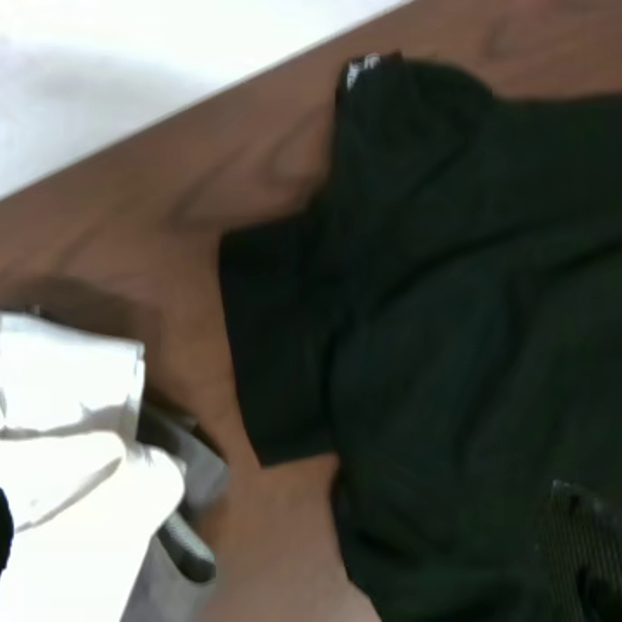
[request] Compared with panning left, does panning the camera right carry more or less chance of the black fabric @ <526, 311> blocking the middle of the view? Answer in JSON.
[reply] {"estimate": "more"}
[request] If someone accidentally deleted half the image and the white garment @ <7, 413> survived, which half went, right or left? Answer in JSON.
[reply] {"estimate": "right"}
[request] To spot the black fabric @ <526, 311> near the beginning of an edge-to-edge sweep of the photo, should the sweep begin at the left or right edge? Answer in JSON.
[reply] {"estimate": "right"}
